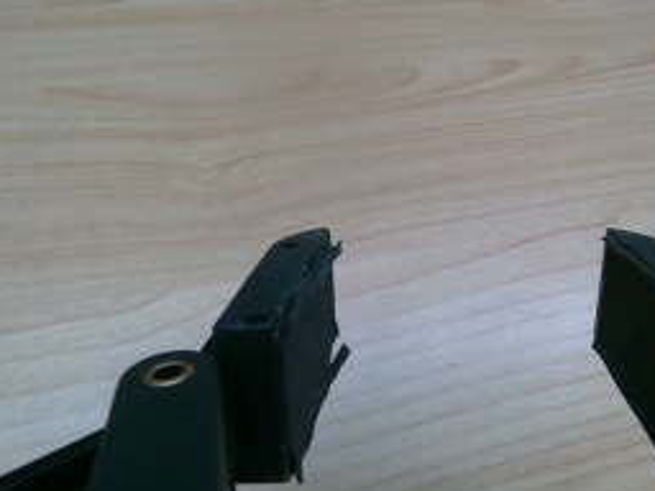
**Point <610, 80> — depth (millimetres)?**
Close to 245 millimetres.

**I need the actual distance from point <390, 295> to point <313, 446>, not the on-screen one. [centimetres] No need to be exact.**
That's roughly 5 centimetres.

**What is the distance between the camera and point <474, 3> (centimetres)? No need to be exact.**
28 centimetres.

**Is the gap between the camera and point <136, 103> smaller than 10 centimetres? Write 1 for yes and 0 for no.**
0

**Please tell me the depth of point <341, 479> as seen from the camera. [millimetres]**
About 141 millimetres from the camera.

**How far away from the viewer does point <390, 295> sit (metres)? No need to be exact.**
Depth: 0.17 metres.

